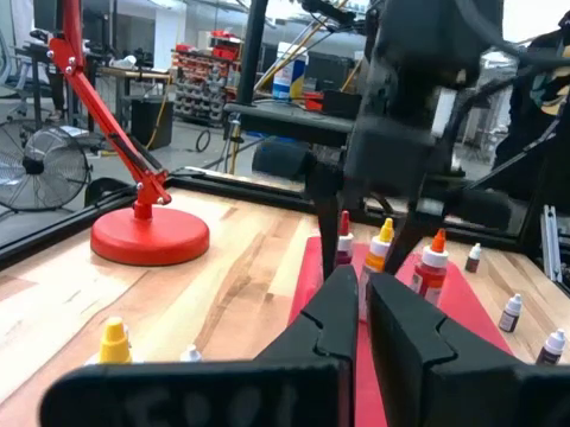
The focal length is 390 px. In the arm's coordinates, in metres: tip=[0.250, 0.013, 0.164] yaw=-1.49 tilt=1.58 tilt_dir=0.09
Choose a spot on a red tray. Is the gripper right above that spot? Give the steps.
Red tray: at (458, 303)
Spot straight below the gripper: below the image
Gap right in the image: about 0.180 m
Gap up in the image: about 0.317 m
Image right, in the arm's axes = (cos(yaw), sin(yaw)) = (cos(-1.49), sin(-1.49)) = (0.081, -0.997)
Image up, in the arm's axes = (-sin(yaw), cos(yaw)) = (0.997, 0.081)
Move = gap right * image right + gap up * image up = 0.180 * (0.081, -0.997) + 0.317 * (0.997, 0.081) = (0.331, -0.154) m
Goal = tip + move = (0.250, 0.013) + (0.331, -0.154) = (0.581, -0.141) m
Length of the move = sqrt(0.331^2 + (-0.154)^2) = 0.365 m
Lined up (within 0.02 m)? 0.365 >= 0.02, so no
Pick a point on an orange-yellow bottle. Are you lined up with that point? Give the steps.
Orange-yellow bottle: at (373, 260)
Spot straight below the gripper: below the image
Gap right in the image: about 0.058 m
Gap up in the image: about 0.290 m
Image right, in the arm's axes = (cos(yaw), sin(yaw)) = (cos(-1.49), sin(-1.49)) = (0.081, -0.997)
Image up, in the arm's axes = (-sin(yaw), cos(yaw)) = (0.997, 0.081)
Move = gap right * image right + gap up * image up = 0.058 * (0.081, -0.997) + 0.290 * (0.997, 0.081) = (0.294, -0.034) m
Goal = tip + move = (0.250, 0.013) + (0.294, -0.034) = (0.544, -0.021) m
Length of the move = sqrt(0.294^2 + (-0.034)^2) = 0.296 m
Lined up (within 0.02 m)? 0.296 >= 0.02, so no
